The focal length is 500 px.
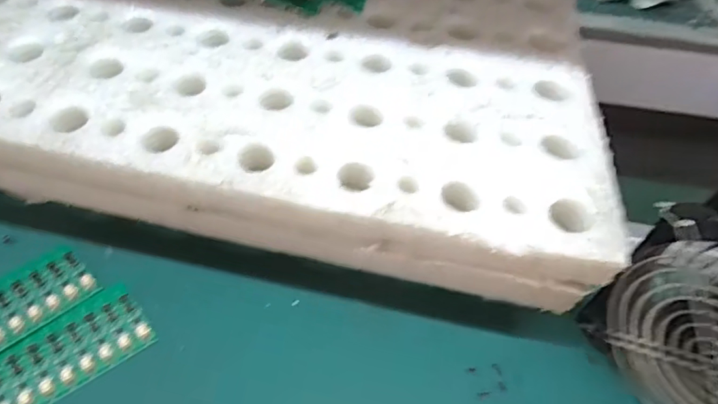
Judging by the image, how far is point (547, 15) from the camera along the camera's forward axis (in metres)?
0.468

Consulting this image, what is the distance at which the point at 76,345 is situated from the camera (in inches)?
13.63

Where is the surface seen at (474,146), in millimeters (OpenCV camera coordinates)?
(82, -42, 375)

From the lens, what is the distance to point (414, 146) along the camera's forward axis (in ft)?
1.208

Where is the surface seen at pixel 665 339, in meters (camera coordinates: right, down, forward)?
(0.197, 0.089, 0.364)

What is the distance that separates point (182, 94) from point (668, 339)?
0.375m

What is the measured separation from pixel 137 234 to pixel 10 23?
0.843 feet

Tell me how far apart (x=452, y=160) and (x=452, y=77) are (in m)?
0.087

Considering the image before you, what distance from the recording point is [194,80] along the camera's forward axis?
1.225 ft

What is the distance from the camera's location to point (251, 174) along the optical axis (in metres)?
0.327

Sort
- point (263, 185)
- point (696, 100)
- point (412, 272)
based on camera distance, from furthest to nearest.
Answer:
point (696, 100)
point (412, 272)
point (263, 185)

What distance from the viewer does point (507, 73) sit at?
1.386 ft

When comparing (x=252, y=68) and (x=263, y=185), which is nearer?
(x=263, y=185)

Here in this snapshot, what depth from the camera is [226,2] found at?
44.2 cm

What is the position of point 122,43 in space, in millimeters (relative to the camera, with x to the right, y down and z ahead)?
(-200, -135, 389)

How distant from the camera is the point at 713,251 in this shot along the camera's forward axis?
1.068 feet

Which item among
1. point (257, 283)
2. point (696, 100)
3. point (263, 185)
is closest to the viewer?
point (263, 185)

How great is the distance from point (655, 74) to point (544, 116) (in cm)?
31.6

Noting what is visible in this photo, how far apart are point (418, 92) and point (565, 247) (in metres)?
0.154

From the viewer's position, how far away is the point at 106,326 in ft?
1.179

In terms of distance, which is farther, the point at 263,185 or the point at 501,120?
the point at 501,120

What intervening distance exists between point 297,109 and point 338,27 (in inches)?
4.27
